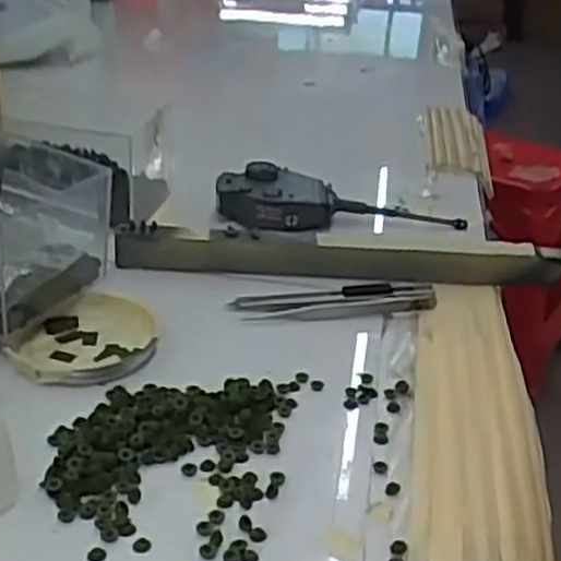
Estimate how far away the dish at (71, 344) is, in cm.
45.7
